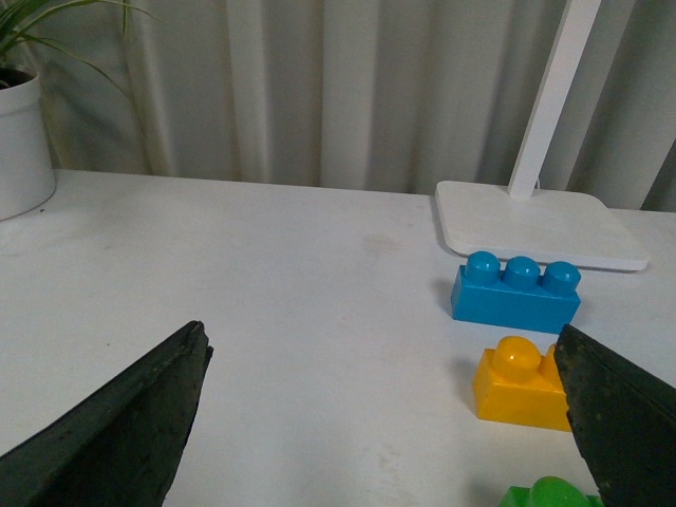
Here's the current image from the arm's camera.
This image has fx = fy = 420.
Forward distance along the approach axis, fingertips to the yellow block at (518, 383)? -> Approx. 0.109 metres.
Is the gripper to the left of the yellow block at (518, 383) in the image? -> Yep.
